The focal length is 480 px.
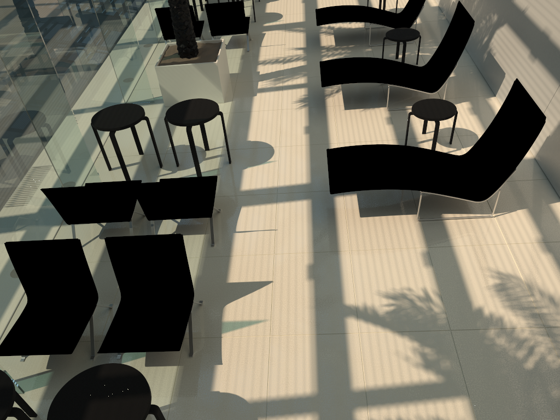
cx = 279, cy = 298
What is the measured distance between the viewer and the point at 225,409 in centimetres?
395

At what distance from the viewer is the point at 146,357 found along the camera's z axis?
14.4ft

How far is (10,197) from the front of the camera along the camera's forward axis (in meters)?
4.93

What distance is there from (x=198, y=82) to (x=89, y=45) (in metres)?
1.63

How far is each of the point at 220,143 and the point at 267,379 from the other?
416cm

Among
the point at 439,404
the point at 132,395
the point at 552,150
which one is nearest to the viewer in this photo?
the point at 132,395

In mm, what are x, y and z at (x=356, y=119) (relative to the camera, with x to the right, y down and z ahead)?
(1146, -2672, 7108)

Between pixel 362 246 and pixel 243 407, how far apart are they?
2.26m

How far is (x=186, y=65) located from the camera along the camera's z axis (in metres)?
7.42

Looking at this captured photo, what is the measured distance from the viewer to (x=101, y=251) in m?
5.48

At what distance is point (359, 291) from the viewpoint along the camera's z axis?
4735 millimetres

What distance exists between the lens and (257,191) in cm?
605

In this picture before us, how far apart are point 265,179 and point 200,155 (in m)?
1.20

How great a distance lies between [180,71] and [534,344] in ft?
21.0

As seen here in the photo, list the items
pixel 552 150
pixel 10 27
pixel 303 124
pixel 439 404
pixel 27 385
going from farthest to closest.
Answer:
pixel 303 124
pixel 552 150
pixel 10 27
pixel 27 385
pixel 439 404

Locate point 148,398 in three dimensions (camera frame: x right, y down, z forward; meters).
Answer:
(-0.88, 0.67, 3.18)

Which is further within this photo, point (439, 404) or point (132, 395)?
point (439, 404)

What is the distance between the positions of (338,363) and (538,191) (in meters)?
3.43

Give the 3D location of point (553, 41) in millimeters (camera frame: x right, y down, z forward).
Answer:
(3401, -3199, 5924)

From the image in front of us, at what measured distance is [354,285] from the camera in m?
4.79

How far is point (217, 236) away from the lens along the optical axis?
5501 millimetres

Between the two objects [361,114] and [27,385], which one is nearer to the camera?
[27,385]
